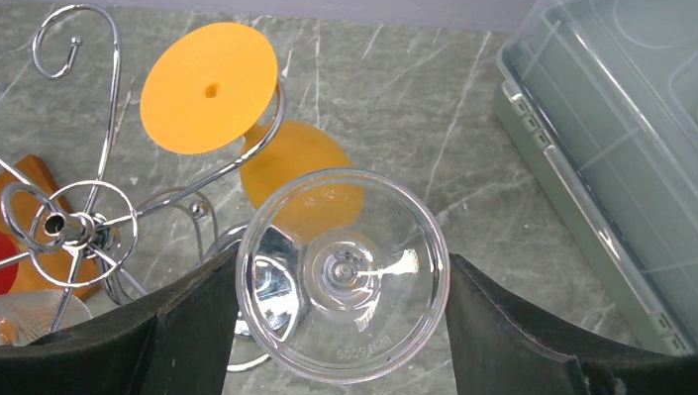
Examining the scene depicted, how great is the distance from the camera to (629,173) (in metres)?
0.360

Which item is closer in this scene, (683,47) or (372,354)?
(372,354)

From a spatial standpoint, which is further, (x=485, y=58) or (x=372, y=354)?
(x=485, y=58)

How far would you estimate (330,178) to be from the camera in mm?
148

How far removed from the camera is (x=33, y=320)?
26.8cm

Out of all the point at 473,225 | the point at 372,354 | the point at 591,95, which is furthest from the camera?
the point at 473,225

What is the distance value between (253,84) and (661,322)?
0.404 metres

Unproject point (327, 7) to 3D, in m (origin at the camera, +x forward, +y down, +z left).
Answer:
(0.607, -0.266, 0.030)

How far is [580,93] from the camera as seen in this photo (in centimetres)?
37.4

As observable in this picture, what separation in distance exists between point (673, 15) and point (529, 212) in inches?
9.77

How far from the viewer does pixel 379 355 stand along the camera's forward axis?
0.436ft

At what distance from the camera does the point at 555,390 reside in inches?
2.44

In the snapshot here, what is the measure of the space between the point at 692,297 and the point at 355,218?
1.161 feet

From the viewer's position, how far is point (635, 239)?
0.382m

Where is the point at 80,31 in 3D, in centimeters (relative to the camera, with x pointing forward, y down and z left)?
(65.9, -25.2, 40.6)

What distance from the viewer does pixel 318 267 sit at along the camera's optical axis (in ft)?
0.490

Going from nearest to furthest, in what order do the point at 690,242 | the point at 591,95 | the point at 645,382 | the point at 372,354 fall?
the point at 645,382 < the point at 372,354 < the point at 690,242 < the point at 591,95

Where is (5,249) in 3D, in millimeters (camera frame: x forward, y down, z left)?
(386, 47, 307)

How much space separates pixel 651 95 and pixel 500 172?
0.221m

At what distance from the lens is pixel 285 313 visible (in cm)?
14.2

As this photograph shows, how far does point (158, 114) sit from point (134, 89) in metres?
0.470

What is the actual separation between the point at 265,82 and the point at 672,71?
32.3 centimetres

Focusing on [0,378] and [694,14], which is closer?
[0,378]
